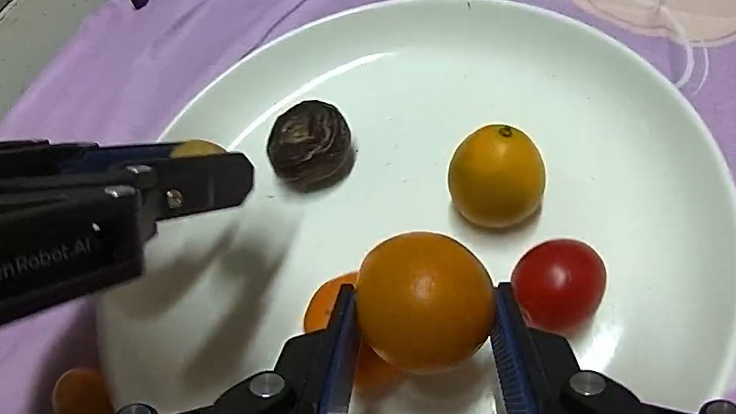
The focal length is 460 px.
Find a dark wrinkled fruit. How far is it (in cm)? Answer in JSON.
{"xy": [310, 141], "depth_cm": 19.3}
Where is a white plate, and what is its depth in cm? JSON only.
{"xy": [586, 51], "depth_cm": 20.0}
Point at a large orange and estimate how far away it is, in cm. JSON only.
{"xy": [426, 300], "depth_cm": 10.1}
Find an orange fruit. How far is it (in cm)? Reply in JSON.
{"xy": [81, 400], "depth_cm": 13.1}
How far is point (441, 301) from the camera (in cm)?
10.1
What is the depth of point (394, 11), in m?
0.235
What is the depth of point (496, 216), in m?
0.163
